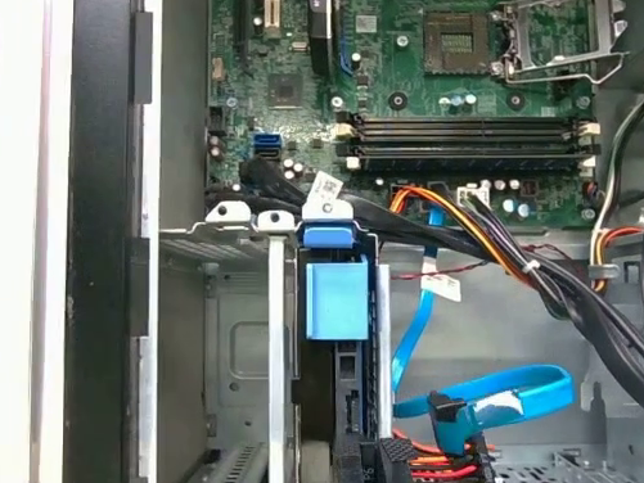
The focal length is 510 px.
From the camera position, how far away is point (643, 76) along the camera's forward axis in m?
0.316

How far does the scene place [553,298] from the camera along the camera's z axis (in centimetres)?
25.1

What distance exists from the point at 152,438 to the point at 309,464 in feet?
0.173

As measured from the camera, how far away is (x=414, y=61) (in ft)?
1.077

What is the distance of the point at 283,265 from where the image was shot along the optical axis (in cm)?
17.8

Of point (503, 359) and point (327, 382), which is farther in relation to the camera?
point (503, 359)

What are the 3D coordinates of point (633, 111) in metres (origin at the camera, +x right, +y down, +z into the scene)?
(0.194, -0.081, 0.313)

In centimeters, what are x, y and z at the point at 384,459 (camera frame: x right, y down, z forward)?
(1.8, 6.2, 14.2)

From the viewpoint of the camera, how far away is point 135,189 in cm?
16.7

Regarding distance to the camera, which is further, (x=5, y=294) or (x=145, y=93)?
(x=5, y=294)

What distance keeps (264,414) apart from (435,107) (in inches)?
8.77

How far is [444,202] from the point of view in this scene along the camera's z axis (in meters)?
0.272

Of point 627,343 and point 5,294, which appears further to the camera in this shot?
point 5,294

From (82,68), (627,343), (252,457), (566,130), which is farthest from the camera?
(566,130)

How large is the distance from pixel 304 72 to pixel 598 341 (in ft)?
0.755

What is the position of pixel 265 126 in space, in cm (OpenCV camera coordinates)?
(-3.5, -7.2, 32.5)

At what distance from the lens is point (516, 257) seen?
10.09 inches

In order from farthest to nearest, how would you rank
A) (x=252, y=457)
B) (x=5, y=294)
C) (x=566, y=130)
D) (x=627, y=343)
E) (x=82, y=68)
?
1. (x=5, y=294)
2. (x=566, y=130)
3. (x=252, y=457)
4. (x=627, y=343)
5. (x=82, y=68)

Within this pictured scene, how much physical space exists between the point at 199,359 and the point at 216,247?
0.338 feet

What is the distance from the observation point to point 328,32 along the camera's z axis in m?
0.261

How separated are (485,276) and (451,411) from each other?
0.164 meters

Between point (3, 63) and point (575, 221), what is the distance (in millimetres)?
393

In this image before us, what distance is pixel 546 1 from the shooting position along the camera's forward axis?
319 millimetres
